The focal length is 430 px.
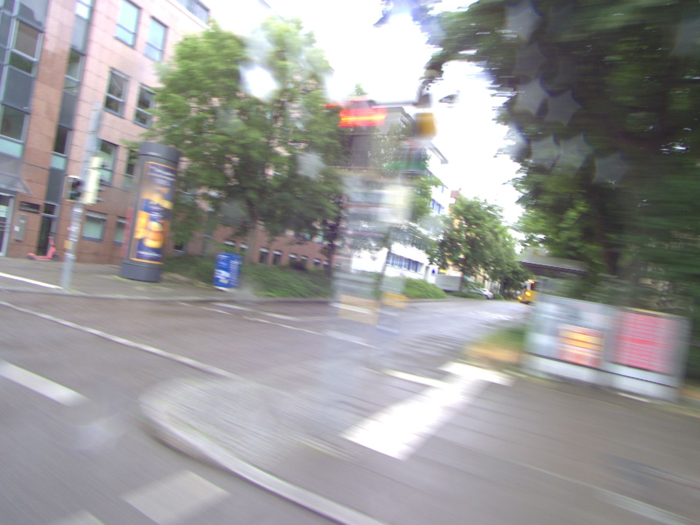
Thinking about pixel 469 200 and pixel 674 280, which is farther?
pixel 469 200

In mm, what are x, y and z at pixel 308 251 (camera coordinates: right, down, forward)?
(-3560, -866, 36778)

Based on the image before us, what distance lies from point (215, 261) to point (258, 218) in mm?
2613

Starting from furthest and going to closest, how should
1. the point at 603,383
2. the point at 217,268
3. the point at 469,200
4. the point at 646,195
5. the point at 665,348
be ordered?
the point at 469,200
the point at 217,268
the point at 646,195
the point at 603,383
the point at 665,348

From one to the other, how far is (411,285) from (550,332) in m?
24.8

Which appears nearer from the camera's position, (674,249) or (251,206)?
(674,249)

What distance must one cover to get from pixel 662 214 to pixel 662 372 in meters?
2.69

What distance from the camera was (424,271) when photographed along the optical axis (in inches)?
2456

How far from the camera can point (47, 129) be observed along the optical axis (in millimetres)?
18642

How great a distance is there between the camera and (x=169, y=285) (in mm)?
15782

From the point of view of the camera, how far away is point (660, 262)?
24.7ft

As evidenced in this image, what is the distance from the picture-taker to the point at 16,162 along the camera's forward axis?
17960mm

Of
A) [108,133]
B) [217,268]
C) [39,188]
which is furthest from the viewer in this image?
[108,133]

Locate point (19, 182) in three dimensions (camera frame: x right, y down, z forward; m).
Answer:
(-13.70, -3.16, 18.06)

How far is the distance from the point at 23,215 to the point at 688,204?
72.5 feet

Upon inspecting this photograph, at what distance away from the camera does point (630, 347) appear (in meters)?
7.14

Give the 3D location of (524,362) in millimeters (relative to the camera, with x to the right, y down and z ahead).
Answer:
(3183, 1765, 7824)

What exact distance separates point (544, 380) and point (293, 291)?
11862 millimetres

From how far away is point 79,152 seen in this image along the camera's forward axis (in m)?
19.9

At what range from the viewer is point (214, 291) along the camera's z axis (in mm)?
15735

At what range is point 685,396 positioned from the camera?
6.73 metres

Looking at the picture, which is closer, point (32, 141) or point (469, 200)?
point (32, 141)

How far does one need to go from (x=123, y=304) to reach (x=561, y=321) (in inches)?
370
